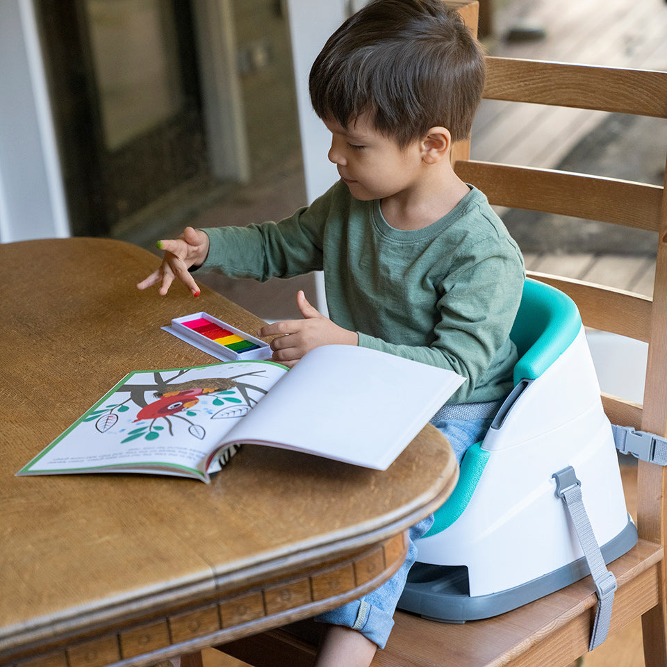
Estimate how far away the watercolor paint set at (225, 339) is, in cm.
177.7
